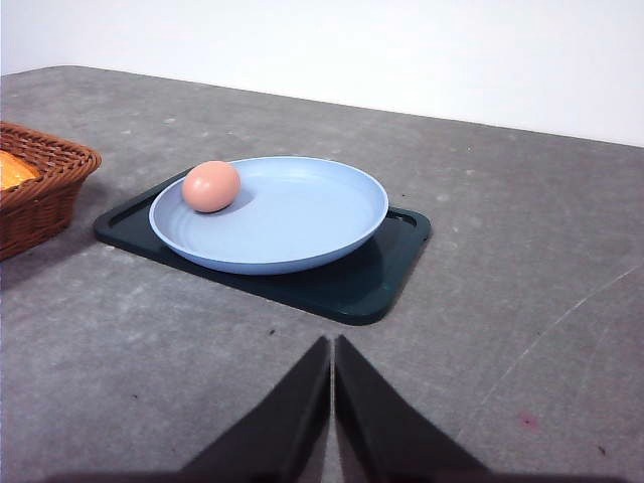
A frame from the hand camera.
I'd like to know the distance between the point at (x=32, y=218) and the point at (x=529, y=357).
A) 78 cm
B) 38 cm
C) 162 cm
B
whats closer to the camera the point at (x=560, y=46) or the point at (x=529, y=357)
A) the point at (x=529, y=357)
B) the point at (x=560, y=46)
A
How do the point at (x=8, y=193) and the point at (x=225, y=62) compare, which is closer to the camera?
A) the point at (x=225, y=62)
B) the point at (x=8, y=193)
B
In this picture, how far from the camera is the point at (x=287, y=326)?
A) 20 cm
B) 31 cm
B
